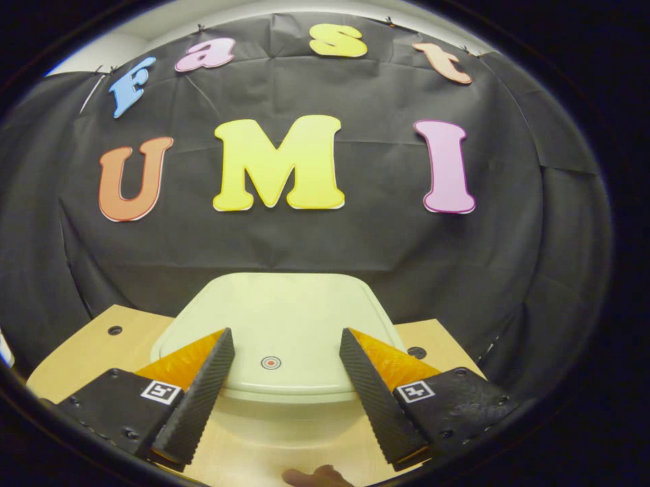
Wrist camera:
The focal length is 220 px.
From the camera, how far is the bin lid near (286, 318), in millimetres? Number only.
189
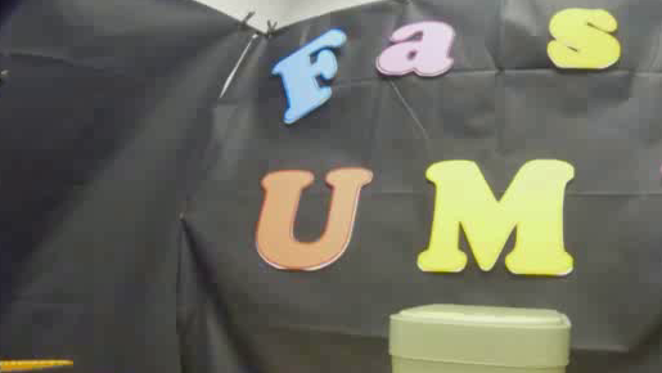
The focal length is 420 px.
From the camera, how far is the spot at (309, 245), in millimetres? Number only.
1039
